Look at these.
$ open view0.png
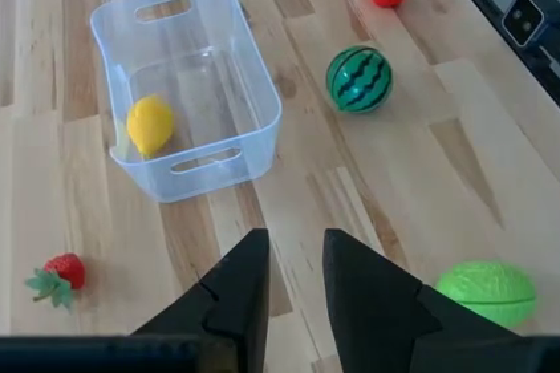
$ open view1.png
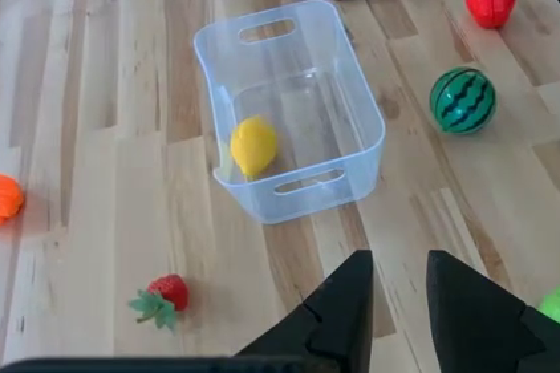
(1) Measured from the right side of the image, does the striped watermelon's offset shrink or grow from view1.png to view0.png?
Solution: grow
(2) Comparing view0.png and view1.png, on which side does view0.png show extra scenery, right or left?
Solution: right
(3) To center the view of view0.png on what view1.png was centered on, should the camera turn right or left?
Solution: left
